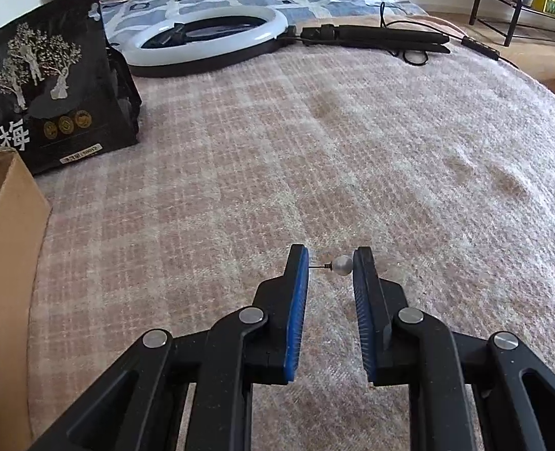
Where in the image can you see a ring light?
(210, 40)

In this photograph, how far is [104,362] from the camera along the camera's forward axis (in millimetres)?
154

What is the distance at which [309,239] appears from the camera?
198mm

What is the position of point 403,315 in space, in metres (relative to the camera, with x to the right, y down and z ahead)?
(0.033, 0.026, 0.079)

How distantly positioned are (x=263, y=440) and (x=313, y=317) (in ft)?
0.244

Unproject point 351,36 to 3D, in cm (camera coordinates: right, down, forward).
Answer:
(9.3, -25.1, 35.7)

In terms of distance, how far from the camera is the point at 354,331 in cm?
16.1

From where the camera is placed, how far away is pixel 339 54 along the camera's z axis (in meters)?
0.350

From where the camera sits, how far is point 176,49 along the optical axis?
317 mm

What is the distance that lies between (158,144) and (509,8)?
2.524 m

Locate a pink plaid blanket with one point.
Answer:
(327, 140)

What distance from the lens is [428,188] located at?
21.6cm

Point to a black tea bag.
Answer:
[31, 83]

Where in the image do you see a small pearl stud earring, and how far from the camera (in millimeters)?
(341,265), 128 millimeters

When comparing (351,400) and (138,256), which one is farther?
(138,256)

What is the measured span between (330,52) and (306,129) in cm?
17.2

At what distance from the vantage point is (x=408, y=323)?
76mm

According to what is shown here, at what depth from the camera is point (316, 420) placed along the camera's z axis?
0.134 m

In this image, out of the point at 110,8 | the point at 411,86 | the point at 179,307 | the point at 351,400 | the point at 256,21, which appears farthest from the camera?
the point at 110,8

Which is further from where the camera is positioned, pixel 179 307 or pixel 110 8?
pixel 110 8

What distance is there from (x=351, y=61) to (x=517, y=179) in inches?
9.42
